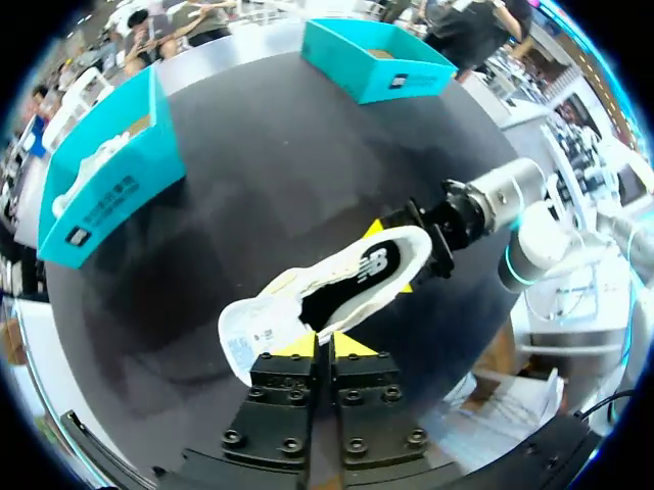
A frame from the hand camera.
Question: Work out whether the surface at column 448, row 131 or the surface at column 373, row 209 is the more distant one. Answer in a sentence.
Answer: That would be the surface at column 448, row 131.

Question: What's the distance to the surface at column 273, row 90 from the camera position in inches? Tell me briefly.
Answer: Estimated at 15.8 inches.

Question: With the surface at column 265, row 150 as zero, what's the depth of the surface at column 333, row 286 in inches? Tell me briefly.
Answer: Something like -2.5 inches.

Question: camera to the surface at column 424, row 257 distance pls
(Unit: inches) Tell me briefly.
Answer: Estimated at 9.8 inches.

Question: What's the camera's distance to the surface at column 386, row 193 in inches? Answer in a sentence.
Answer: The camera is 15.1 inches from the surface at column 386, row 193.

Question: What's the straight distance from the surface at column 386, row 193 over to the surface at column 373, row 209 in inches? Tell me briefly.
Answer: Around 1.9 inches, point to point.

